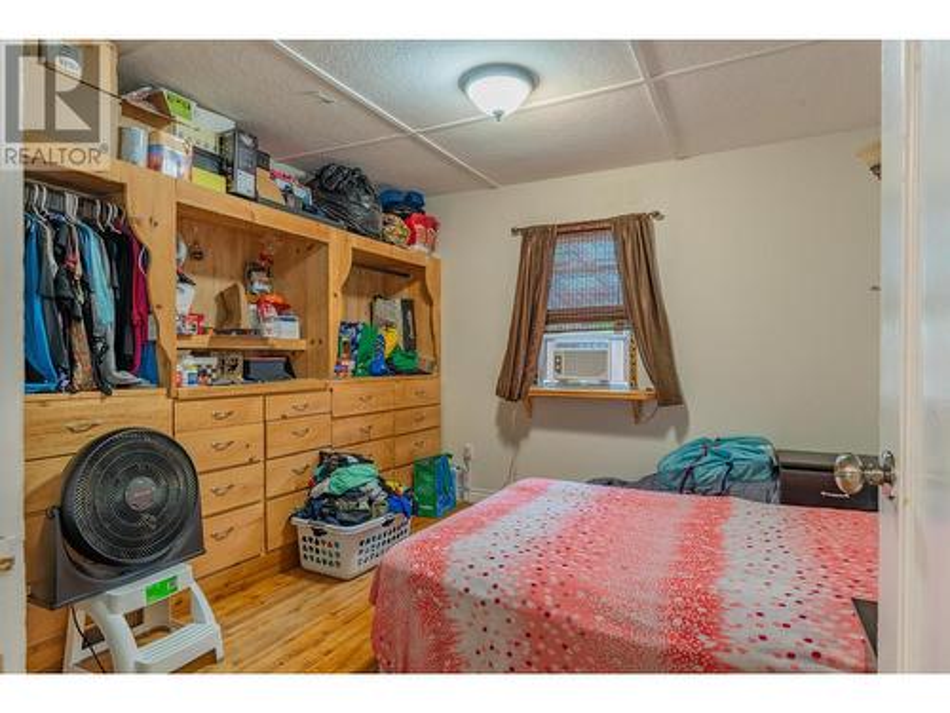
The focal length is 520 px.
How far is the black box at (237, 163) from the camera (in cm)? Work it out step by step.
Edge pixels: (239, 128), (239, 196)
Real size ≈ 34.1 cm
Size in pixels = 196 - 128 = 68 px
Distance from the camera = focal length * real size / size in pixels = 520 * 34.1 / 68 = 260.8 cm
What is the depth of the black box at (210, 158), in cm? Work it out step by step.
Edge pixels: (192, 155), (224, 165)
Real size ≈ 16.2 cm
Size in pixels = sqrt((224 - 192)^2 + (165 - 155)^2) = 34 px
Distance from the camera = focal length * real size / size in pixels = 520 * 16.2 / 34 = 247.8 cm
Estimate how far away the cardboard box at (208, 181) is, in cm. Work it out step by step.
Edge pixels: (190, 174), (226, 186)
Real size ≈ 18.6 cm
Size in pixels = sqrt((226 - 190)^2 + (186 - 174)^2) = 38 px
Distance from the camera = focal length * real size / size in pixels = 520 * 18.6 / 38 = 254.5 cm
